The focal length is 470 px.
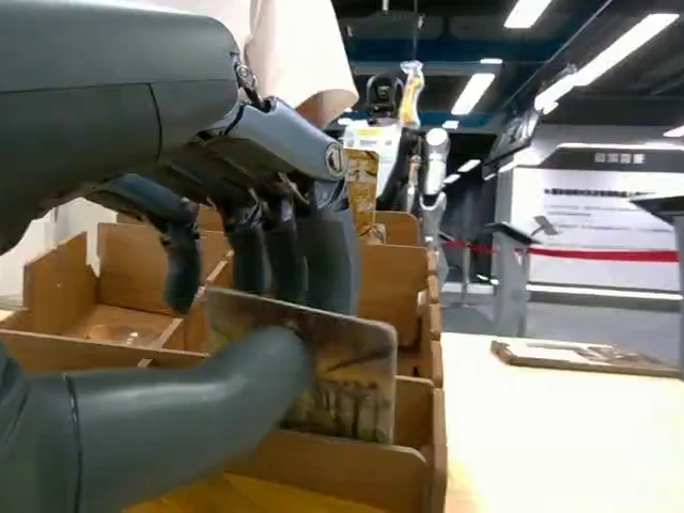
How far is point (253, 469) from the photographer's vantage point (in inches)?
5.04

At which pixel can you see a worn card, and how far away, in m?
(350, 368), 0.116 m

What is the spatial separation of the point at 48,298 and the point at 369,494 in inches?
7.90

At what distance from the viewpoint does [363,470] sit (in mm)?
123

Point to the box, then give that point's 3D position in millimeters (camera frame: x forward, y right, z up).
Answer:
(402,267), at (232, 29, -6)

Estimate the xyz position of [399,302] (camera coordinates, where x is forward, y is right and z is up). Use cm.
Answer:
(23.4, 2.8, -2.3)

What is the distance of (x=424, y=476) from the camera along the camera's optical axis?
121mm

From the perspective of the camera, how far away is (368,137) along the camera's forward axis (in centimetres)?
217.2

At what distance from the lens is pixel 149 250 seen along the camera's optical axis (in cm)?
26.1

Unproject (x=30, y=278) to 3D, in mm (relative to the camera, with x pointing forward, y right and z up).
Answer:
(221, -158, -11)

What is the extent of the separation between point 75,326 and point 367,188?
0.181 meters

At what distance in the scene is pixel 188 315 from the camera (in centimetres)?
18.4

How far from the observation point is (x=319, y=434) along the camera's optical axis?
0.127 meters

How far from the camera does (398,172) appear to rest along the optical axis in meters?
2.179
